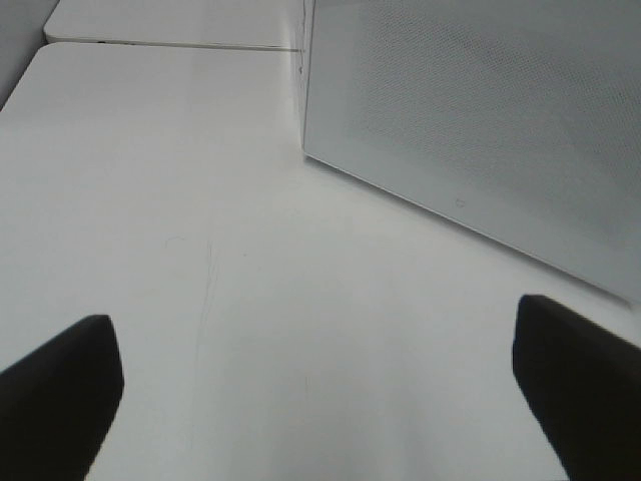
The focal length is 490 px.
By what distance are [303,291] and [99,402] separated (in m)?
0.325

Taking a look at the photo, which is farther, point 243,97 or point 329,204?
point 243,97

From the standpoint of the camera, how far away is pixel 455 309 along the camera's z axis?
431 millimetres

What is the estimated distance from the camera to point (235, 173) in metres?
0.525

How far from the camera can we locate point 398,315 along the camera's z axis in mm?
423

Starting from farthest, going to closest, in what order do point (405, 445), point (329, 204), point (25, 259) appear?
point (329, 204)
point (25, 259)
point (405, 445)

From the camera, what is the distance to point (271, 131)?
577 millimetres

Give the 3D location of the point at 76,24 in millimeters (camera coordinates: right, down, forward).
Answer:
(-340, -273, 702)

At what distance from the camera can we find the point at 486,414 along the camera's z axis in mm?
371

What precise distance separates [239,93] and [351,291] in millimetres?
317

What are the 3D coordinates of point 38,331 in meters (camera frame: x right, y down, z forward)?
(-0.218, 0.088, 0.388)

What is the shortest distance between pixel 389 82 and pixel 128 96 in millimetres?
358

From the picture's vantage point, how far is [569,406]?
0.329 ft

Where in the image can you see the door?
(482,120)

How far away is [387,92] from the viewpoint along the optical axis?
39.6cm

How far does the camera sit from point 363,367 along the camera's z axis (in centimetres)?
38.8

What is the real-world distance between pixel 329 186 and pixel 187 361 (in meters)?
0.229

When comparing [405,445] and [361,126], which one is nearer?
[405,445]
